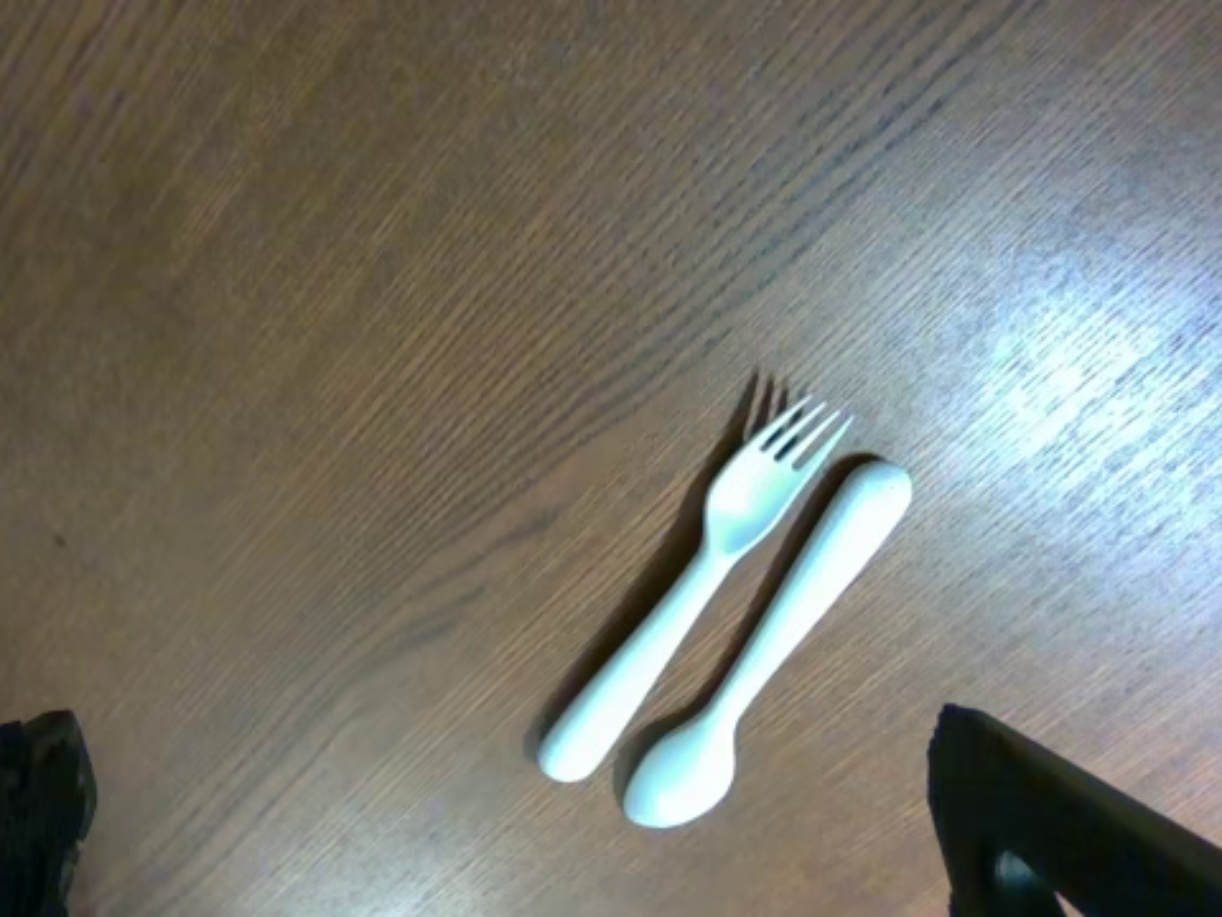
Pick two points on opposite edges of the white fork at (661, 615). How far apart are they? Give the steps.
Physical size ≈ 15.5 cm
Edges: (546, 770), (818, 405)
Apparent size = sqrt((818 - 546)^2 + (770 - 405)^2) = 455 px
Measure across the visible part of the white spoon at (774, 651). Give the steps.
Physical size ≈ 15.5 cm
Edges: (648, 825), (906, 471)
Apparent size = sqrt((906 - 648)^2 + (825 - 471)^2) = 438 px
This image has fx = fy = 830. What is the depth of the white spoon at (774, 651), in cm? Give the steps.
Distance = focal length * physical size / apparent size = 830 * 15.5 / 438 = 29.4 cm
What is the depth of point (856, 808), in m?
0.307
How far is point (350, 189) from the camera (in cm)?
22.9
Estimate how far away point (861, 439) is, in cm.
25.5
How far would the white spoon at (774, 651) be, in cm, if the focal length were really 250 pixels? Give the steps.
Distance = focal length * physical size / apparent size = 250 * 15.5 / 438 = 8.8 cm
